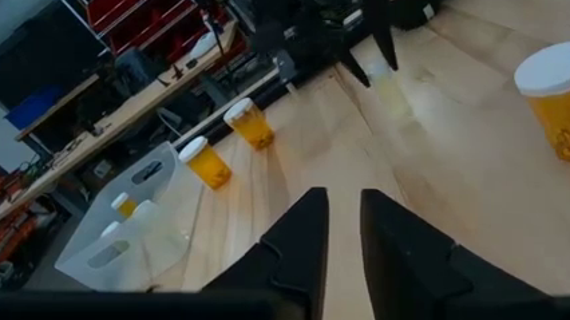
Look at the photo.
<question>From the camera's point of view, is the surface at 20,19 more than 30ft away?
Options: No | Yes</question>
<answer>No</answer>
<question>The surface at 142,30 closer than 20ft to the lens?
Options: No | Yes</question>
<answer>Yes</answer>
<question>Which is further into the scene, the surface at 98,89 or the surface at 218,4?
Options: the surface at 218,4 | the surface at 98,89</question>
<answer>the surface at 98,89</answer>
<question>What distance is the surface at 250,275 from the camera at?
Options: 0.3ft | 0.1ft | 0.2ft</question>
<answer>0.2ft</answer>
<question>What's the z-distance of the surface at 396,198 from the camera?
Options: 1.2ft | 0.6ft</question>
<answer>1.2ft</answer>
<question>distance from camera to the surface at 48,32?
Options: 9.3ft | 14.4ft | 22.4ft</question>
<answer>14.4ft</answer>
